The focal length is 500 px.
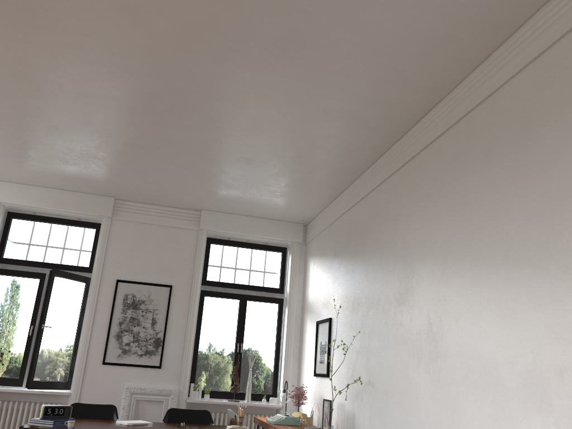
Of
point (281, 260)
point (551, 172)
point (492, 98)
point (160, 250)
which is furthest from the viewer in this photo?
point (281, 260)

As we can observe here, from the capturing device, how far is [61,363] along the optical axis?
7.54 m

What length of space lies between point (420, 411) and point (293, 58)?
330cm

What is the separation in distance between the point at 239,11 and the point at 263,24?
0.22m

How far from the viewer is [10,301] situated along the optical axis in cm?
779

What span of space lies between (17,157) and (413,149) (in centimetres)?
534

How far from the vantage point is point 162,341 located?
7.89m

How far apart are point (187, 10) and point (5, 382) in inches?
254

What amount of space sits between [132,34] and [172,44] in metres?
0.34

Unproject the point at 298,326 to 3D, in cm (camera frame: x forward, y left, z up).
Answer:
(852, -22, -174)

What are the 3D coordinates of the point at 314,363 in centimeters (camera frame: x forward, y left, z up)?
(755, -43, -211)

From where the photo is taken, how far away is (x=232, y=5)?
12.2 feet

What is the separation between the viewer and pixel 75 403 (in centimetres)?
612

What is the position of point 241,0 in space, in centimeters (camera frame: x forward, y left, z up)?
(366, 33, 166)

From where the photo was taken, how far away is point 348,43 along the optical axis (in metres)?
4.05

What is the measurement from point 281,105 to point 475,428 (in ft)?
11.1

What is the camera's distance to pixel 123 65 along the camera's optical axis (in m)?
4.57

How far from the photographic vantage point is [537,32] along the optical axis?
11.5ft

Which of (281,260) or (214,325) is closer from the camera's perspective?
(214,325)

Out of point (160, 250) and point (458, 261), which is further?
point (160, 250)

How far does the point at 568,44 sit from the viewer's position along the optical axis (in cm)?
325

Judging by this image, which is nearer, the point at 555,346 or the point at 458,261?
the point at 555,346

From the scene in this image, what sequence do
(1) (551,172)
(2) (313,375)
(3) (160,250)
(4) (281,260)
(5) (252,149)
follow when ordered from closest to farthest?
(1) (551,172), (5) (252,149), (2) (313,375), (3) (160,250), (4) (281,260)
